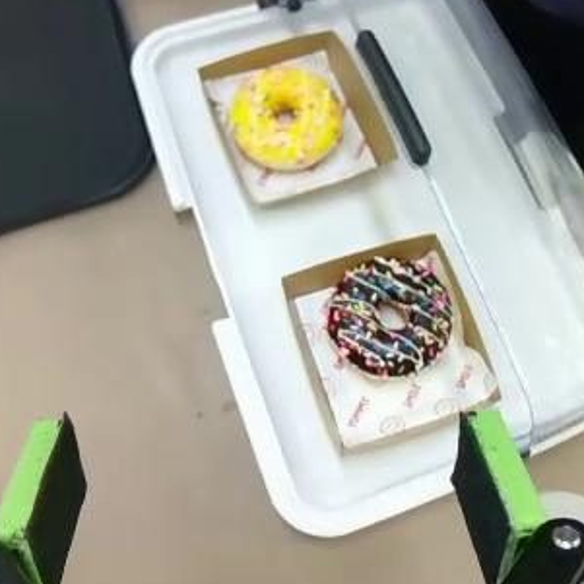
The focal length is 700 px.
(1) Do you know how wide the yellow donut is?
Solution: ~9.3 cm
